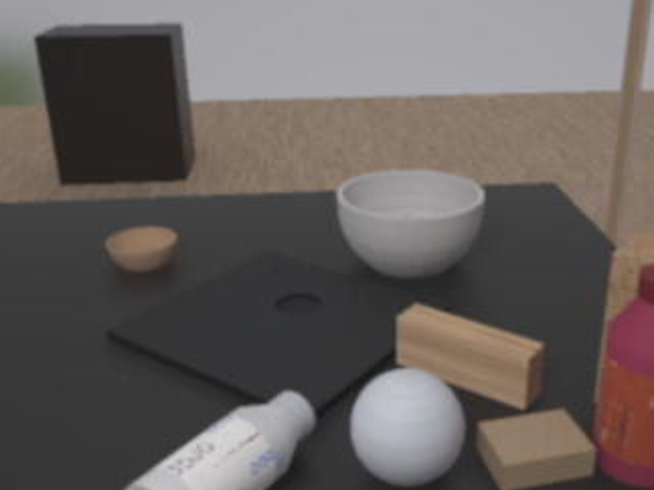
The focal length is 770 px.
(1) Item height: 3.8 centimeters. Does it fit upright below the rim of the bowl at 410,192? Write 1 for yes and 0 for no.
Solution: 1
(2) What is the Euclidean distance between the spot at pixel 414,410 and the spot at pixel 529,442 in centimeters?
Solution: 8.3 centimeters
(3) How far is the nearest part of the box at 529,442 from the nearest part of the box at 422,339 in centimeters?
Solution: 2.9 centimeters
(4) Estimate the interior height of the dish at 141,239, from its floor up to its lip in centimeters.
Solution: 1.7 centimeters
